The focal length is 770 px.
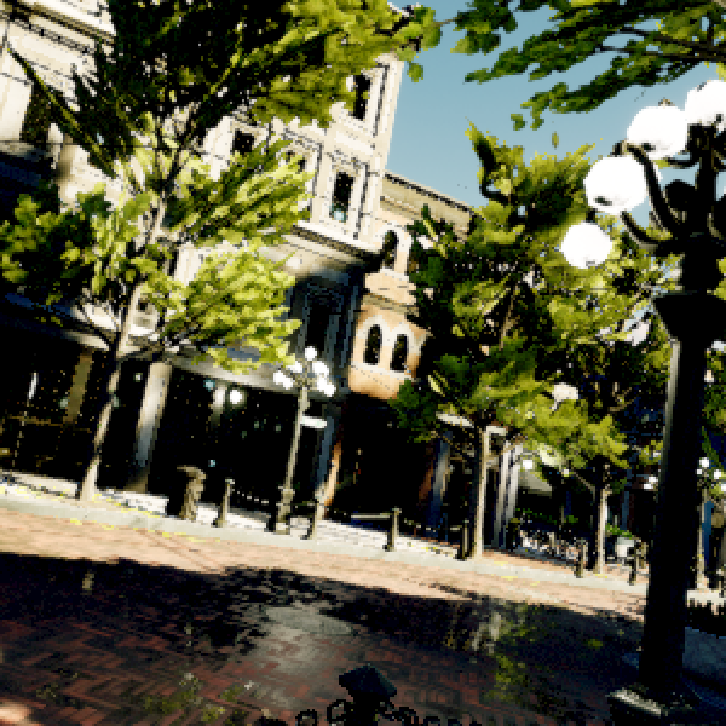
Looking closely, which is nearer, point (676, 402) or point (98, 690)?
point (676, 402)

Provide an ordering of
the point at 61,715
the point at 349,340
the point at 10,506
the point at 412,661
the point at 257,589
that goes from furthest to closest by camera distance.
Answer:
the point at 349,340 > the point at 10,506 > the point at 257,589 > the point at 412,661 > the point at 61,715

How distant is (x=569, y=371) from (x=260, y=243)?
11619 mm

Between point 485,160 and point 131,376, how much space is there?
10.3 meters

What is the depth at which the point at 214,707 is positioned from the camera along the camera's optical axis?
5.22 meters

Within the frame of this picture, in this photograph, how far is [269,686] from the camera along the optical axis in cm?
598

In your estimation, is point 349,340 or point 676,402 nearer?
point 676,402

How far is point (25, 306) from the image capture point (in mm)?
15862

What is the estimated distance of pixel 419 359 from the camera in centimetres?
2330

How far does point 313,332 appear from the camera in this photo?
20541 millimetres

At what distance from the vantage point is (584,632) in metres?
12.2

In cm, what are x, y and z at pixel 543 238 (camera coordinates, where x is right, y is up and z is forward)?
(401, 296, 1849)

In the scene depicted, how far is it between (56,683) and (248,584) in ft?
16.7

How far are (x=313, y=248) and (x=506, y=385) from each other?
19.7 feet

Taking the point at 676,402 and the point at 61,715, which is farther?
the point at 61,715

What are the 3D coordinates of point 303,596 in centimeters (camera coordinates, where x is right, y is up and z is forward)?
(-82, -290, 1001)

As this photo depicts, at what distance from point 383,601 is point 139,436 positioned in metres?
8.54

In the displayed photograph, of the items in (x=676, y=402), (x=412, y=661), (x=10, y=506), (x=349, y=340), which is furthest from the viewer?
(x=349, y=340)

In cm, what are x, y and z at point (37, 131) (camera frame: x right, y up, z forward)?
(-742, 526, 1634)

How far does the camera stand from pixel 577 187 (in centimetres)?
1812

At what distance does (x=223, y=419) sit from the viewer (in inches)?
745

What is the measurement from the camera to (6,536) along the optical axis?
31.1 ft

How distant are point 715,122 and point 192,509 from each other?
1189 centimetres
